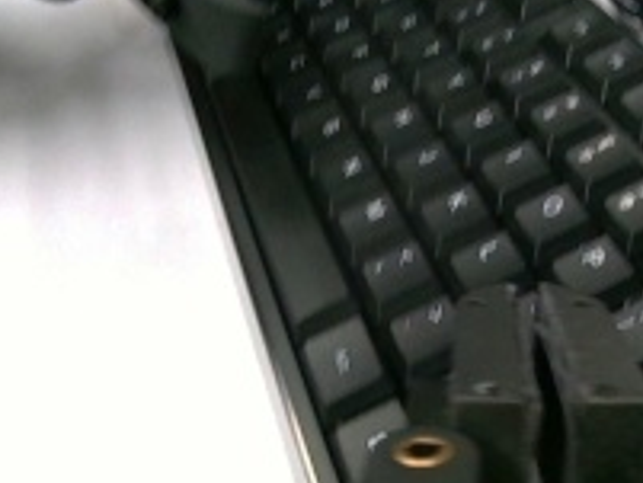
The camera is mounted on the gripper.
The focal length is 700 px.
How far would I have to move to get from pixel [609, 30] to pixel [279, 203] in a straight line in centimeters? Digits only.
10.6

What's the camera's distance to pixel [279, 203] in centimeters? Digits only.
19.6

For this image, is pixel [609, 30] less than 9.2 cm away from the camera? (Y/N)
N.

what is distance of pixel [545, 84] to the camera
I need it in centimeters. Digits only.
18.7

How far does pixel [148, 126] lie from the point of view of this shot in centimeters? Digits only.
27.0

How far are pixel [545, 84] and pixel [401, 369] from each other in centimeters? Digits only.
9.1

